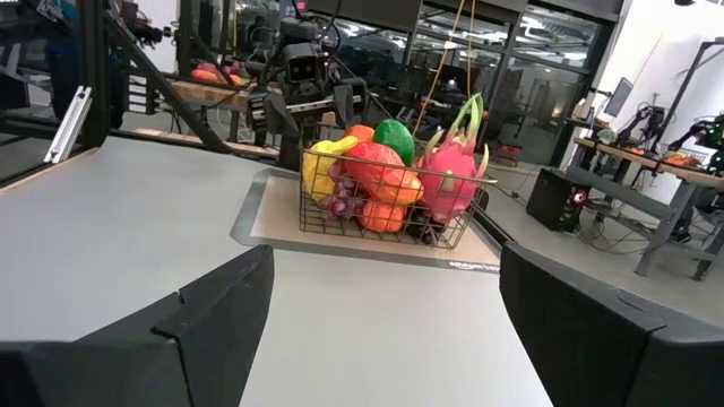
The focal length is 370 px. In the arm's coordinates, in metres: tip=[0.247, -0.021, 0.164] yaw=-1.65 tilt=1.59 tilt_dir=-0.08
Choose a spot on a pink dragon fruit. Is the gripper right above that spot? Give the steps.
Pink dragon fruit: at (448, 197)
Spot straight below the gripper: below the image
Error right in the image ≈ 0.131 m
Error up in the image ≈ 0.377 m
Image right, in the arm's axes = (cos(yaw), sin(yaw)) = (cos(-1.65), sin(-1.65)) = (-0.079, -0.997)
Image up, in the arm's axes = (-sin(yaw), cos(yaw)) = (0.997, -0.079)
Move = error right × image right + error up × image up = 0.131 × (-0.079, -0.997) + 0.377 × (0.997, -0.079) = (0.366, -0.160) m
New position = tip + move = (0.247, -0.021) + (0.366, -0.160) = (0.613, -0.181) m
Length of the move = √(0.366² + (-0.160)²) = 0.399 m
Lined up (within 0.02 m)? 0.399 ≥ 0.02, so no
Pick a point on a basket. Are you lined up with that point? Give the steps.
Basket: at (378, 221)
Spot straight below the gripper: below the image
Error right in the image ≈ 0.046 m
Error up in the image ≈ 0.391 m
Image right, in the arm's axes = (cos(yaw), sin(yaw)) = (cos(-1.65), sin(-1.65)) = (-0.079, -0.997)
Image up, in the arm's axes = (-sin(yaw), cos(yaw)) = (0.997, -0.079)
Move = error right × image right + error up × image up = 0.046 × (-0.079, -0.997) + 0.391 × (0.997, -0.079) = (0.386, -0.077) m
New position = tip + move = (0.247, -0.021) + (0.386, -0.077) = (0.633, -0.098) m
Length of the move = √(0.386² + (-0.077)²) = 0.394 m
Lined up (within 0.02 m)? 0.394 ≥ 0.02, so no
